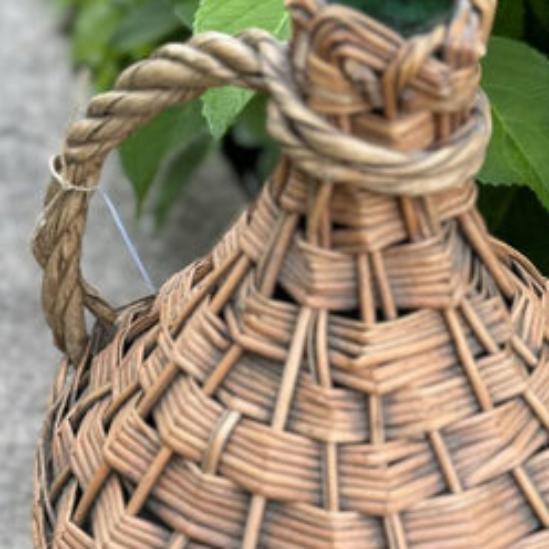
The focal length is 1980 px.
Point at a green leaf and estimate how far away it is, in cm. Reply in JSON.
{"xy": [253, 7], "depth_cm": 89.9}
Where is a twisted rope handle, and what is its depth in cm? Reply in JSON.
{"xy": [284, 125], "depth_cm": 74.4}
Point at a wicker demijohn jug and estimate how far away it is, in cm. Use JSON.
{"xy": [346, 457], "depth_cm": 76.5}
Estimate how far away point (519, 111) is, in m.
0.976
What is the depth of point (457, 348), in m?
0.779
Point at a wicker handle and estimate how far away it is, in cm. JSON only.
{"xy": [102, 138], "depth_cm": 81.5}
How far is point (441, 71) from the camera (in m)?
0.721
